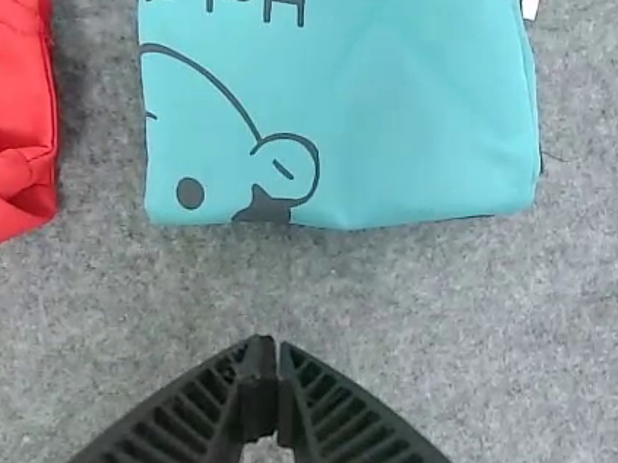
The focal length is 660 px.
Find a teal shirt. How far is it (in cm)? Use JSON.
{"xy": [336, 60], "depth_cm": 25.0}
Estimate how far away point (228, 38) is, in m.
0.241
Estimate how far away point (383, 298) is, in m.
0.285
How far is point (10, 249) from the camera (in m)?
0.255
